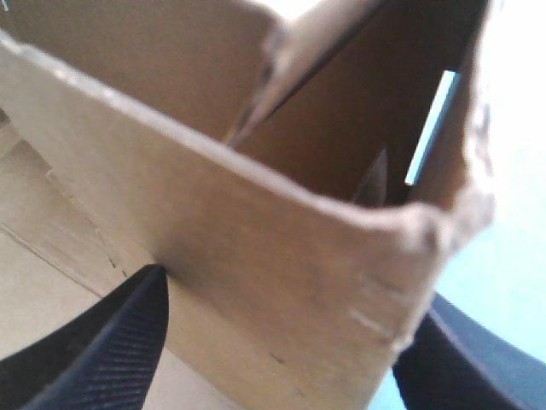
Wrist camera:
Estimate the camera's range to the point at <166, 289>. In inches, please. 5
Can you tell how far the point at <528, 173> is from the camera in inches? 10
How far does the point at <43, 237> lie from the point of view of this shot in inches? 10
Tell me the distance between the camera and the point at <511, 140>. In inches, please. 10
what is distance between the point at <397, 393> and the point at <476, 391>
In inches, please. 5
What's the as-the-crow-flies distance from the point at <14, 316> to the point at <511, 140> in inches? 12
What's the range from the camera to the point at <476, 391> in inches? 3
